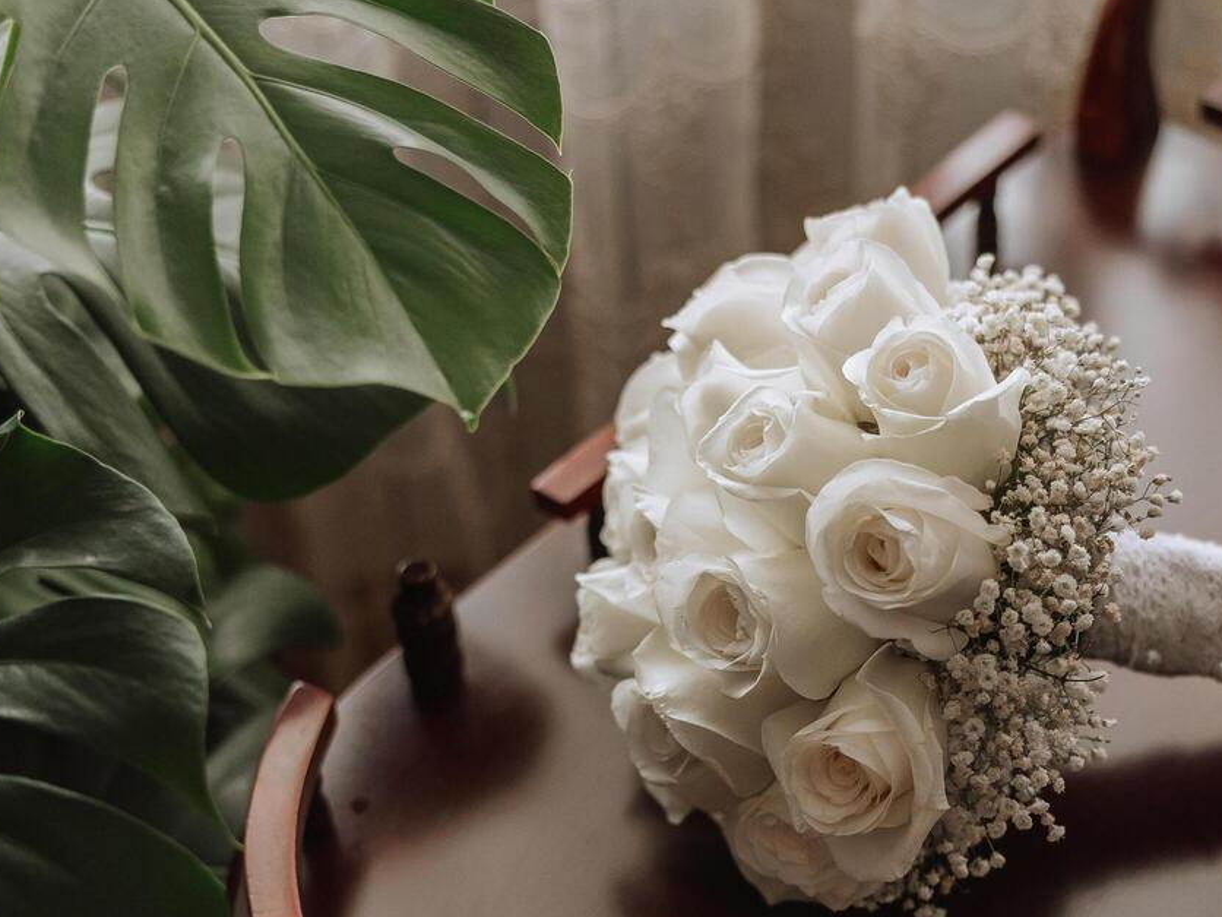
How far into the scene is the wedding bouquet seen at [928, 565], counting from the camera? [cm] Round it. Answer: 101 centimetres
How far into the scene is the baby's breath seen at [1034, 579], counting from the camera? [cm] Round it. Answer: 103 centimetres
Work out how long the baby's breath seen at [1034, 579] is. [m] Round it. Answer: 0.21 metres
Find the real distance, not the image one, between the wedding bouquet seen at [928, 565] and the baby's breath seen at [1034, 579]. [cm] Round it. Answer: 4 centimetres
